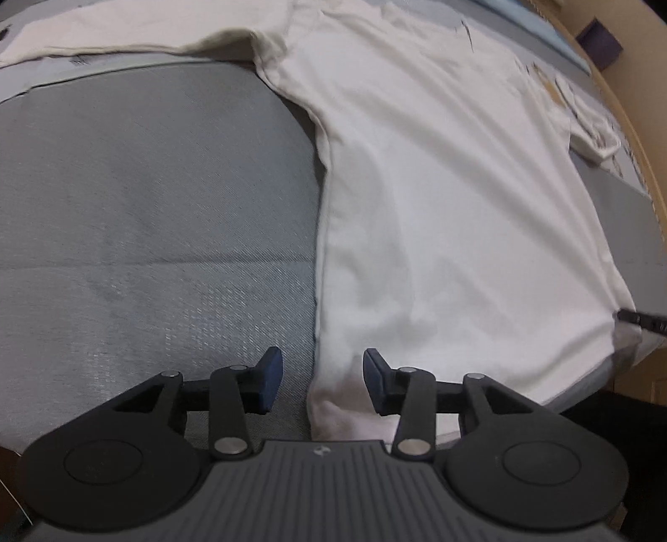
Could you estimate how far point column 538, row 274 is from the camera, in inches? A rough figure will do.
10

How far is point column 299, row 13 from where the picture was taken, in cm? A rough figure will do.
28

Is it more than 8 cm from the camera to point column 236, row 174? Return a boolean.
True

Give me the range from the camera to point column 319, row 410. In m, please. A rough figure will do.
0.17

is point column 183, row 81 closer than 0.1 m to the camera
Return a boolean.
False

